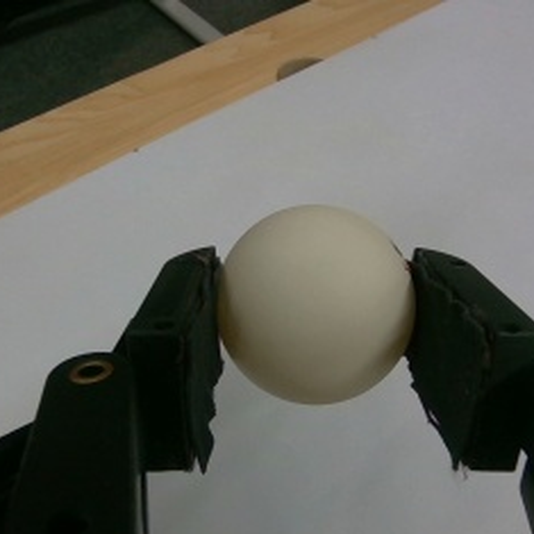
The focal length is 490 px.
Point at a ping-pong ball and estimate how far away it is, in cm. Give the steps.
Pixel: (296, 355)
Edges: (219, 304), (414, 304)
Size in pixels = 414 - 219 = 195 px
True size: about 3.7 cm
Depth = focal length * true size / size in pixels = 490 * 3.7 / 195 = 9.3 cm
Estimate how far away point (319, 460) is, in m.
0.183
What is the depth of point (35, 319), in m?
0.217
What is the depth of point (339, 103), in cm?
31.0
